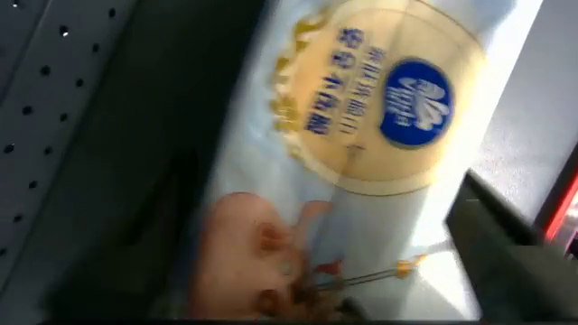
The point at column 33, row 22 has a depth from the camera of 15.6 cm.
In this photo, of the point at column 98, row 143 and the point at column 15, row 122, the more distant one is the point at column 98, row 143.
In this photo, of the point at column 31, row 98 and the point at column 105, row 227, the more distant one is the point at column 105, row 227.
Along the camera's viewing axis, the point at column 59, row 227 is 20.9 cm out.
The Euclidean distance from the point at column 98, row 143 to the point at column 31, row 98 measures 4.4 cm.
